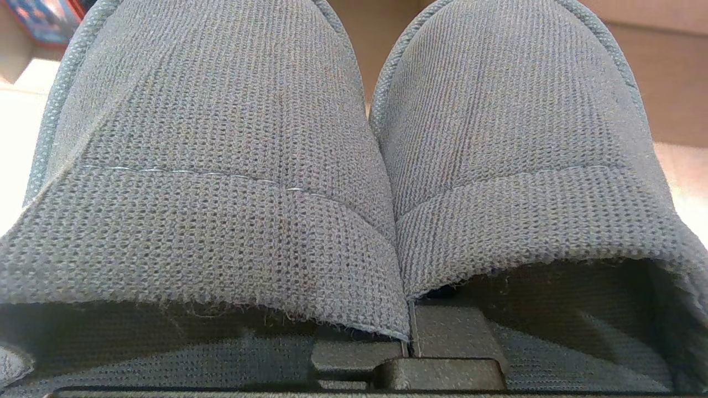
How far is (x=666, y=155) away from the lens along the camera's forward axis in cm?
81.5

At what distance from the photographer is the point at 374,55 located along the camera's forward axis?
0.773 meters

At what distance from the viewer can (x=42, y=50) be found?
706 mm

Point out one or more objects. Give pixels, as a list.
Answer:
- slippers [222,166]
